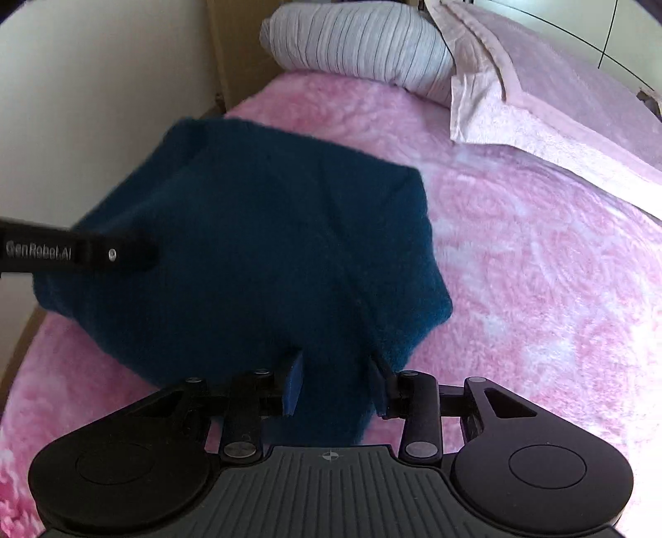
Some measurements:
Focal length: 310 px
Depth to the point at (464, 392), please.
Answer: Maybe 89 mm.
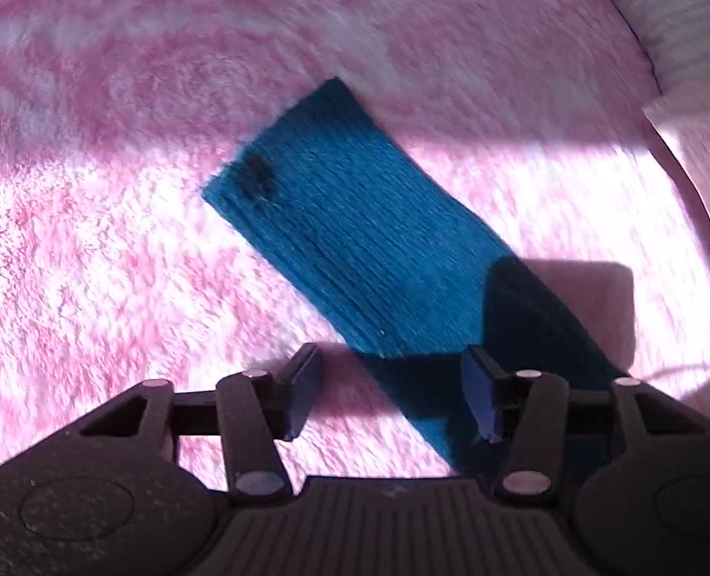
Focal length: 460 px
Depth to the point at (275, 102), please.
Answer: Maybe 180 mm.
